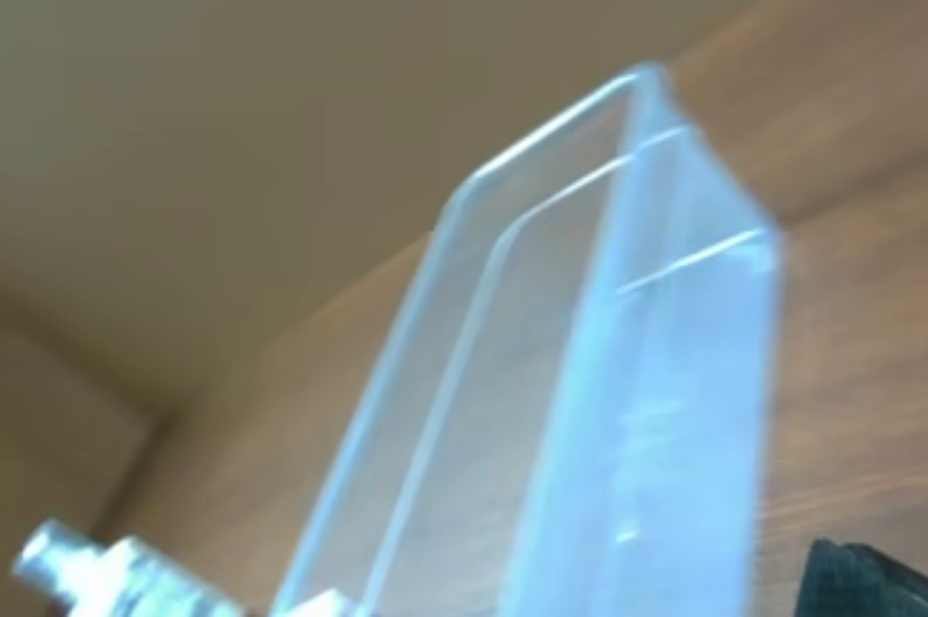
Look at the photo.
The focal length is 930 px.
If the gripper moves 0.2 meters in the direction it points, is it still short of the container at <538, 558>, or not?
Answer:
No.
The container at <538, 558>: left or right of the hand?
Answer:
right
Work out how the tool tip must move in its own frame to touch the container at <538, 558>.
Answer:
0.039 meters right; 0.099 meters down; 0.108 meters forward.
